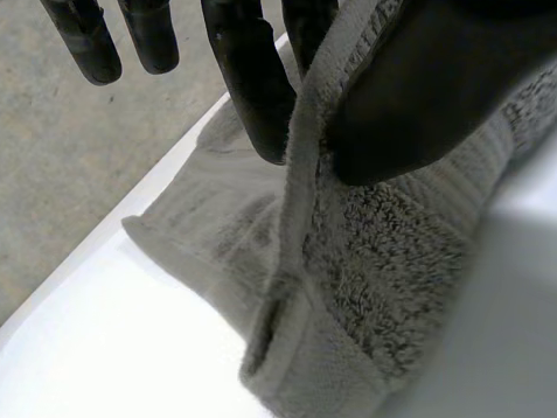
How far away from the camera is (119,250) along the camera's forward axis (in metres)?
0.47

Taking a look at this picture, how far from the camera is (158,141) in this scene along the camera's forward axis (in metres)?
0.64

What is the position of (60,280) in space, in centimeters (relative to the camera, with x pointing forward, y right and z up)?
(57.0, -26.7, -8.8)

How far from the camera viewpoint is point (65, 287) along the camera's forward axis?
52.3cm

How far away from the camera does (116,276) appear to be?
434mm

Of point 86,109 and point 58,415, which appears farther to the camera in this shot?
point 86,109

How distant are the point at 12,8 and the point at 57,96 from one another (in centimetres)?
10.9

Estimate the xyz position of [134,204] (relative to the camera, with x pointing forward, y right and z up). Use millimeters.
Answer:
(574, -178, 5)

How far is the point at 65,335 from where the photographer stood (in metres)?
0.42

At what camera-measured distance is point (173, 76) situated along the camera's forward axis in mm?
627

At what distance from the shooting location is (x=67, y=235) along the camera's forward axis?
620 mm

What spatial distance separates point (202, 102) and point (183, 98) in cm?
2.6

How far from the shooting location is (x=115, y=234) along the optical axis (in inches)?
20.93

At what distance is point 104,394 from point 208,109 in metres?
0.44

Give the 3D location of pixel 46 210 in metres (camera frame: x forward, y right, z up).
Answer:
(0.605, -0.302, -0.002)

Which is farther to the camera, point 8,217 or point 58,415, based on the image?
point 8,217

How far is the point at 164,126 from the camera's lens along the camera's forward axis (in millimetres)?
637

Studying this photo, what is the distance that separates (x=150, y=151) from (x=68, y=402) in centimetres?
38.1

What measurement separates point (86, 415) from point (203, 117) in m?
0.43

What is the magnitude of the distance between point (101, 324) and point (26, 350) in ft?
0.48
